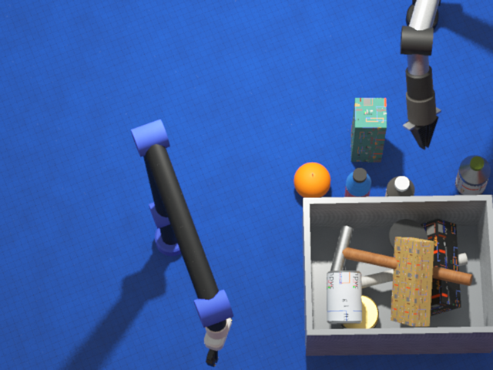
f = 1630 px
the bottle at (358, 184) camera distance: 3.5 m
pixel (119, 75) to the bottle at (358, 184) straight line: 0.6 m
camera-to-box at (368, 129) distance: 3.5 m
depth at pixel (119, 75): 3.7 m
